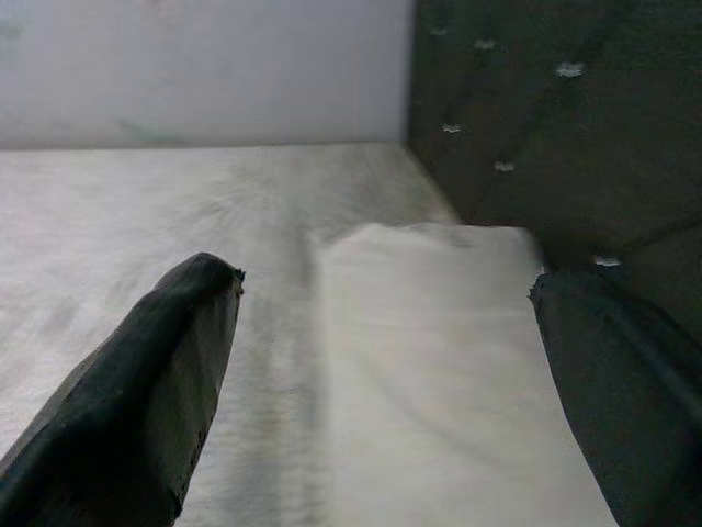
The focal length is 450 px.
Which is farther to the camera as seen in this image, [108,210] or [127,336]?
[108,210]

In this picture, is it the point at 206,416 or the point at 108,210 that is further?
the point at 108,210

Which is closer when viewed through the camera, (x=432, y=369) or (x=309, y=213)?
(x=432, y=369)

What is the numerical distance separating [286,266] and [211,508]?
449mm

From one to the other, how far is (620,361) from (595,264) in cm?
53.8

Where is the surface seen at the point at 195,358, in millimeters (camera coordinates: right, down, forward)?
(-26, 17, 75)

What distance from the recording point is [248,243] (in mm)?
893

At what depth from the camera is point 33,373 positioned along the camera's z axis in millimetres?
593

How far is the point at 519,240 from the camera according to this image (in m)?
0.65

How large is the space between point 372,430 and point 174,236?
2.203ft

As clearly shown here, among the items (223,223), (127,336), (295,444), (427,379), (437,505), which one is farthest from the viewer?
(223,223)

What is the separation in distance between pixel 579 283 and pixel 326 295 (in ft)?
1.83

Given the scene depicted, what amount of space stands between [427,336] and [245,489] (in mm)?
251

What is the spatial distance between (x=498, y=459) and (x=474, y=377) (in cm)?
7.5

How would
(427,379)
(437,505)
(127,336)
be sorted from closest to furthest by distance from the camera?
(127,336), (437,505), (427,379)

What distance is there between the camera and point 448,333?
43.6 cm

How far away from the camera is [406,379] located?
0.40 meters

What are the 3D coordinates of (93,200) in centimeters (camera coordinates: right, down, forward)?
(-59.9, -13.6, 104.1)

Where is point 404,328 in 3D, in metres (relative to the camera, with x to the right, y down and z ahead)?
(0.055, 0.072, 0.459)

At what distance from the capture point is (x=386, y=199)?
106.5 centimetres

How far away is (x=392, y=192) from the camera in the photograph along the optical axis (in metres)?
1.10

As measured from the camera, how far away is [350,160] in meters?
1.27

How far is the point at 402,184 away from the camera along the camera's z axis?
1.14 metres
